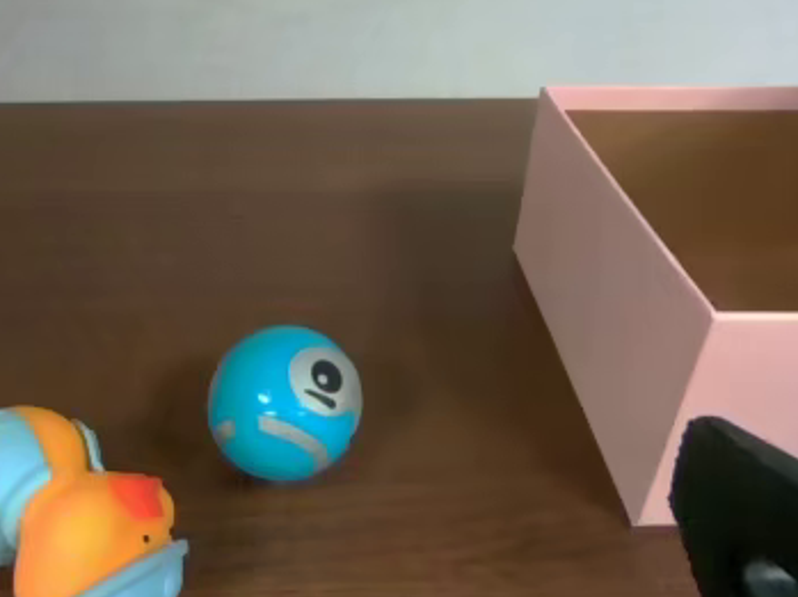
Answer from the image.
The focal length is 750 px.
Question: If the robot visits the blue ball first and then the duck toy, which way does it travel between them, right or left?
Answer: left

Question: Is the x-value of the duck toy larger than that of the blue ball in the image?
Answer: no

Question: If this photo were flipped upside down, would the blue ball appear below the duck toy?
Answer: yes

